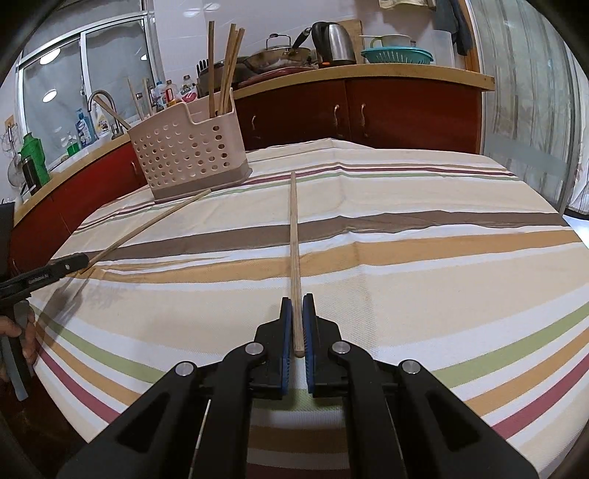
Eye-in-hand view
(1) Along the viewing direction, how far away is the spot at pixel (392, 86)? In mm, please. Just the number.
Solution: 433
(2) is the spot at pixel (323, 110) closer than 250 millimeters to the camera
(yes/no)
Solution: no
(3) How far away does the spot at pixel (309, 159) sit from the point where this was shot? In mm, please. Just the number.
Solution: 340
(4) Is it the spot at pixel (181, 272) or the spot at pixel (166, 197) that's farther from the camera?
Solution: spot at pixel (166, 197)
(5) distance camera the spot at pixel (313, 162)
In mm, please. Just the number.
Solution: 326
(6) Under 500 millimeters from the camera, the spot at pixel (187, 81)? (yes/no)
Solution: no
